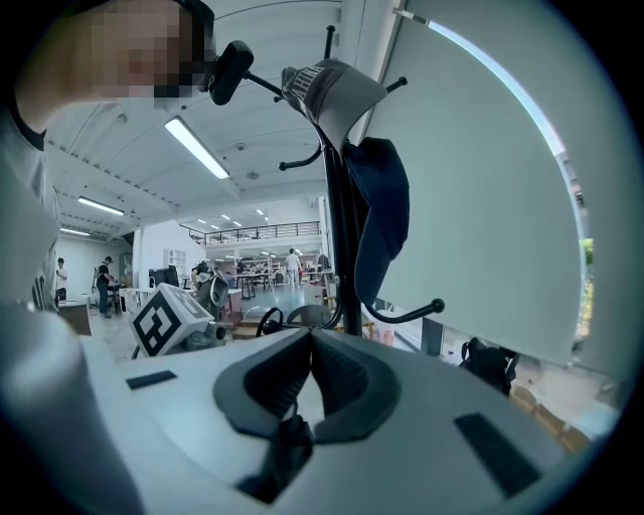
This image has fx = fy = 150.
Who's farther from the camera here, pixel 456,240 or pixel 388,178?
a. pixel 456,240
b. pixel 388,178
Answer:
a
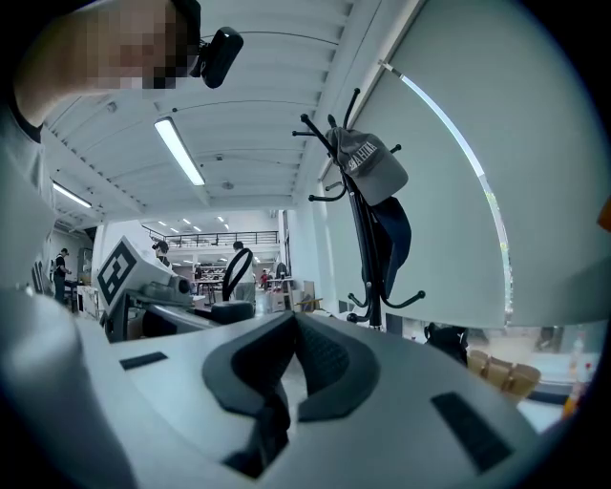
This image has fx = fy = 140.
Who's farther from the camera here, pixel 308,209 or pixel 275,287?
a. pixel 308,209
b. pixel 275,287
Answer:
b
